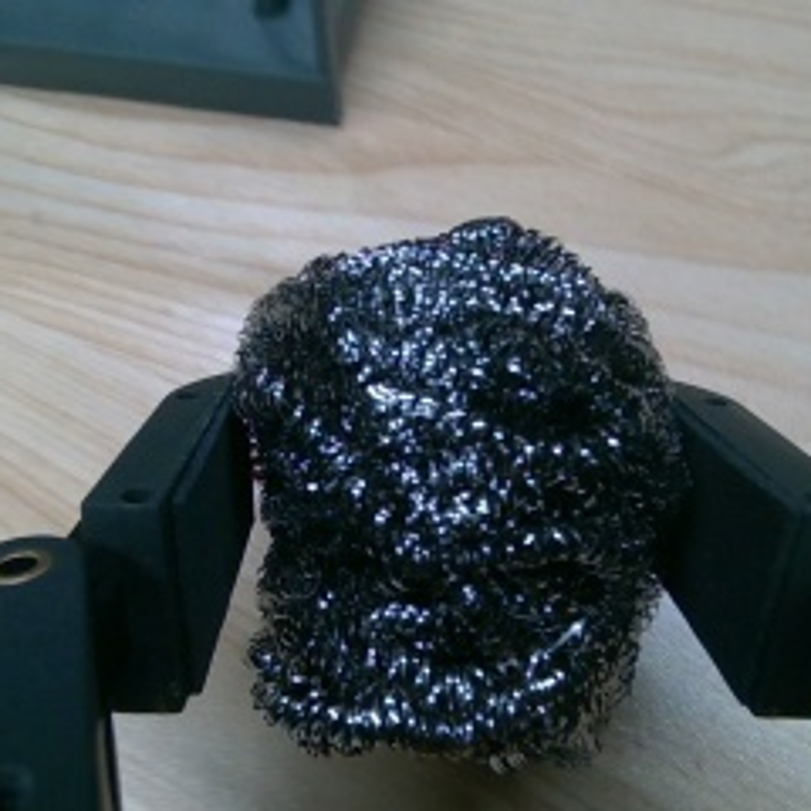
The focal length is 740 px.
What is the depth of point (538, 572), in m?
0.066
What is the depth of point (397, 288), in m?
0.076
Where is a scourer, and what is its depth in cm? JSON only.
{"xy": [451, 380], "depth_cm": 6.9}
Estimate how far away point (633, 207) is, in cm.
15.9
